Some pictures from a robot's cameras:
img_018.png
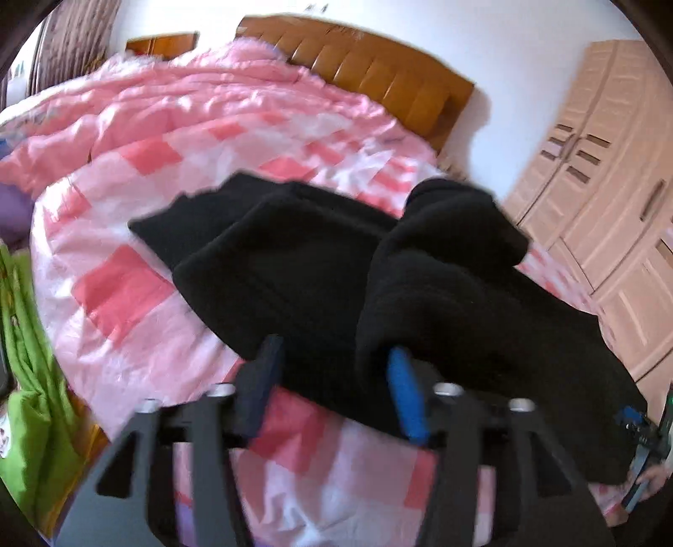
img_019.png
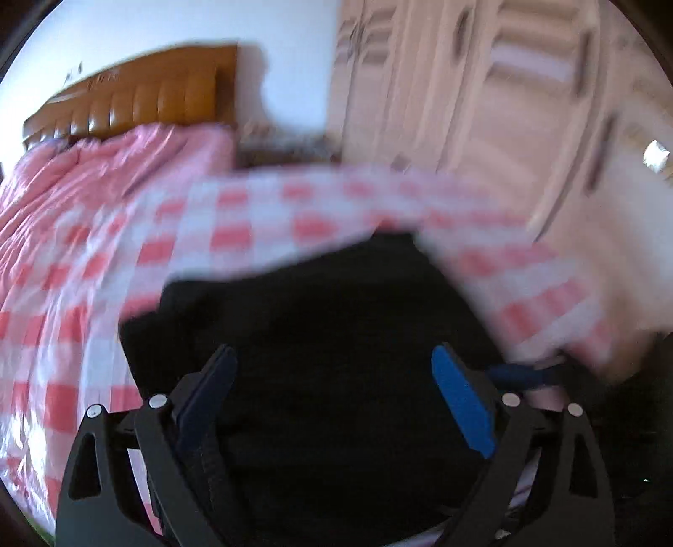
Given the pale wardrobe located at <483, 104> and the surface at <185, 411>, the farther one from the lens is the pale wardrobe located at <483, 104>.
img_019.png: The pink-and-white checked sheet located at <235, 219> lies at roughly 364 mm from the camera.
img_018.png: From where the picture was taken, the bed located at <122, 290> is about 110 mm away.
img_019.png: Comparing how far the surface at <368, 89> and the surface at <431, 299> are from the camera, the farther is the surface at <368, 89>.
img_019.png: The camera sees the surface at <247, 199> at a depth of 405 mm.
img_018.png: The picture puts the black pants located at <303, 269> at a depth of 161 mm.
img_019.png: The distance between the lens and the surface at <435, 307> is 216 mm.
